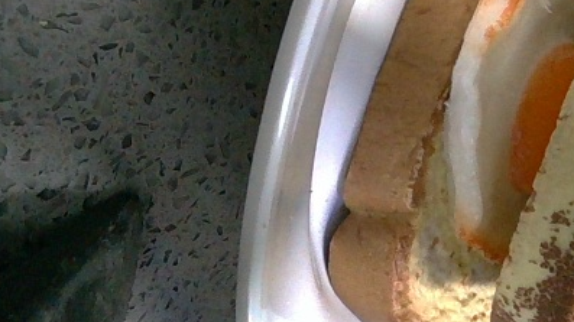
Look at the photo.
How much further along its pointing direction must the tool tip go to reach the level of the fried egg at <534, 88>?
0.030 meters.

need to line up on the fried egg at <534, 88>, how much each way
Right by 0.036 meters; up by 0.009 meters.

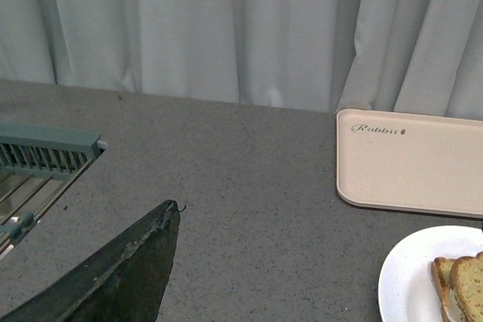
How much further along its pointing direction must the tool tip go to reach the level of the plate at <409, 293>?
0.173 meters.

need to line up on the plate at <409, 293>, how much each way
Right by 0.110 meters; down by 0.255 meters.

